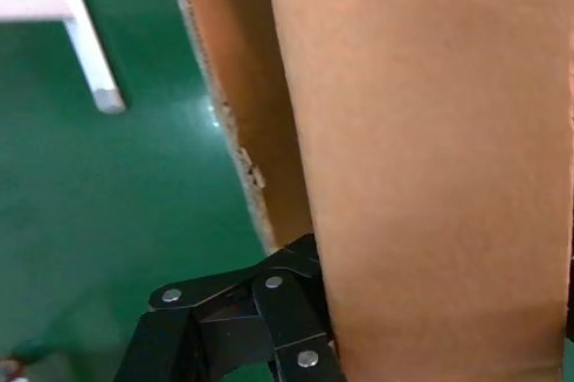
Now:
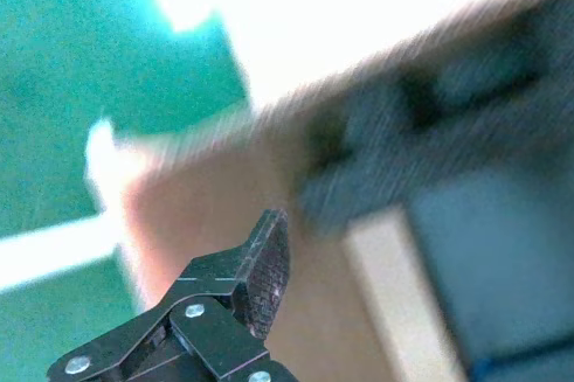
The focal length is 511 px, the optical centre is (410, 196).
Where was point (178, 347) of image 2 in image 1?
on the gripper
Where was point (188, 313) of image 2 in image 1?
on the gripper
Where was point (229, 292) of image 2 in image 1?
on the gripper
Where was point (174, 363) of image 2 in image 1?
on the gripper
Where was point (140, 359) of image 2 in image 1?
on the gripper
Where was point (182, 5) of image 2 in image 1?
out of view
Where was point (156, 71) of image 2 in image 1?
out of view
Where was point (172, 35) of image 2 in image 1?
out of view
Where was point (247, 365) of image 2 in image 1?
on the gripper
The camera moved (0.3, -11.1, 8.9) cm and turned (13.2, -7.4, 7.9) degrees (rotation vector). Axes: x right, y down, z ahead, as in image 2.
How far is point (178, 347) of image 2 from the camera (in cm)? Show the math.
In image 1: it moves with the camera, so can't triangulate
Depth: about 10.2 cm
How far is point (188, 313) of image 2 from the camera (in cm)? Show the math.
In image 1: it moves with the camera, so can't triangulate
Depth: about 10.7 cm
